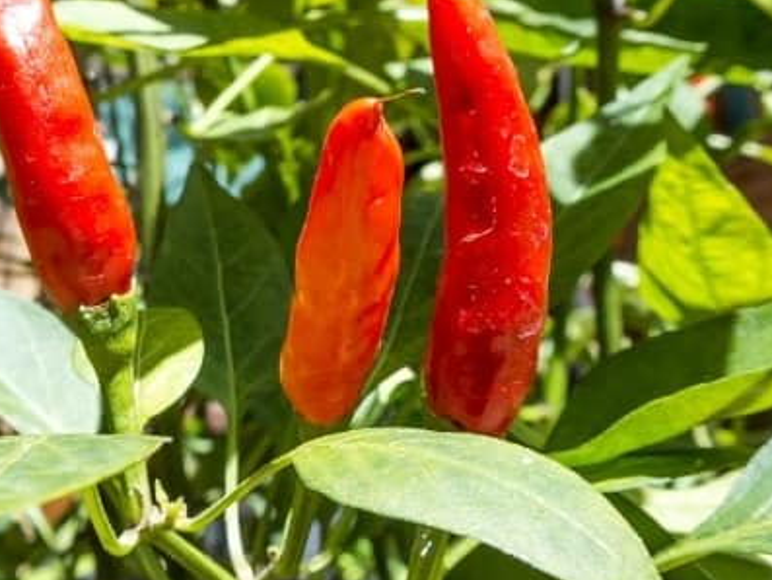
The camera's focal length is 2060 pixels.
Input: Which of these is closer to the viewer: the green leaf seen at 183,32 or the pepper stem seen at 115,378?
Output: The pepper stem is the nearer one.
Input: How long is the pepper stem seen at 115,378 please (cm)? No need to be exact.
Output: I'd guess 3 cm.
